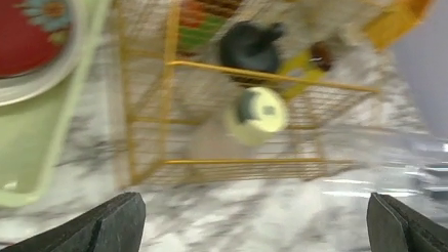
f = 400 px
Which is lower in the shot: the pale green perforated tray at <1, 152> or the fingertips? The fingertips are lower in the shot.
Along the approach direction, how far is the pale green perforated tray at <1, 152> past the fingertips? The fingertips would come level with the pale green perforated tray at <1, 152> after a forward move of 15.0cm.
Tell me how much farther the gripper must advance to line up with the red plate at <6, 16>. To be level with the red plate at <6, 16>, the gripper must still advance 26.2cm.
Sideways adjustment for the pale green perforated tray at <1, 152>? For the fingers to line up with the pale green perforated tray at <1, 152>, the hand should shift 23.9cm left.
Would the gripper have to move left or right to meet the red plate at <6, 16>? The lateral correction needed for the red plate at <6, 16> is to the left.
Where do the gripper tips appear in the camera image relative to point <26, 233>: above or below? In the camera image, the gripper tips are above point <26, 233>.
